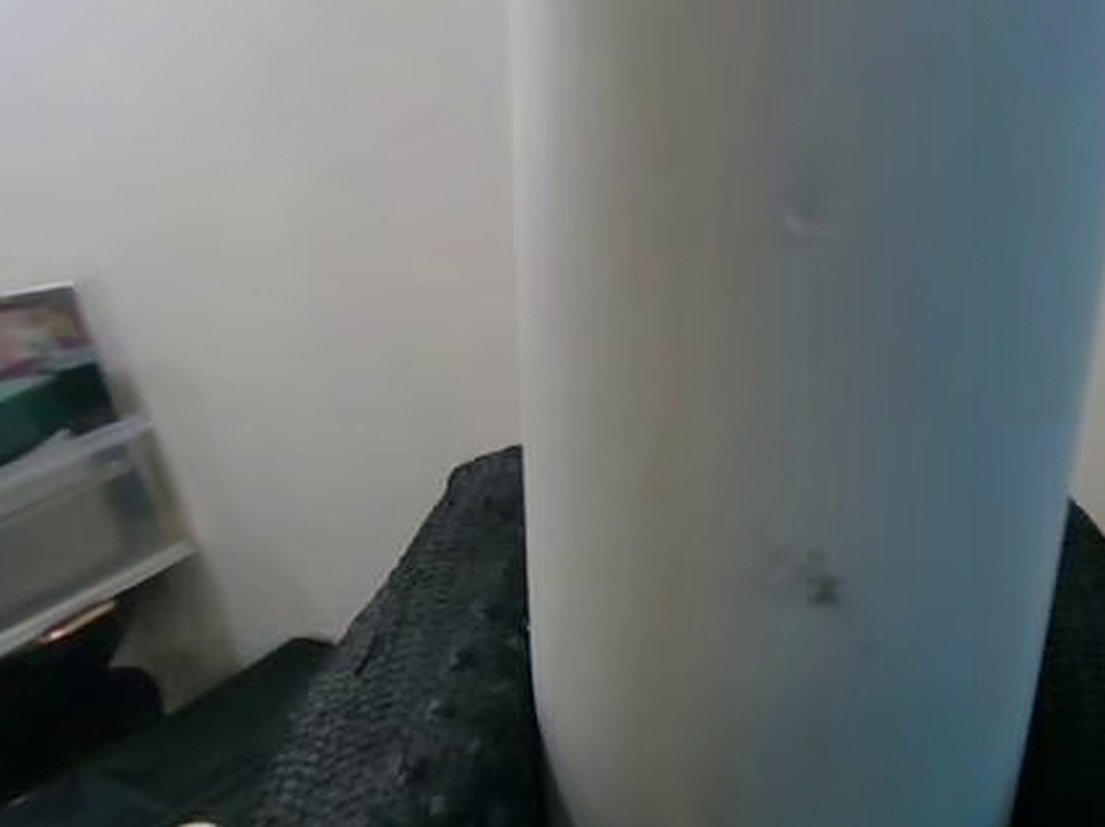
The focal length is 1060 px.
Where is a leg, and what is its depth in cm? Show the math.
Position in the image: (820, 408)
Opposite edges: (522, 381), (1085, 381)
Size in the image = 1085 − 522 = 563 px
Actual size ≈ 3.2 cm
Depth = focal length × actual size / size in the image = 1060 × 3.2 / 563 = 6.0 cm
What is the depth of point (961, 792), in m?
0.059
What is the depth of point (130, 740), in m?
0.945
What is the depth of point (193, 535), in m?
0.972
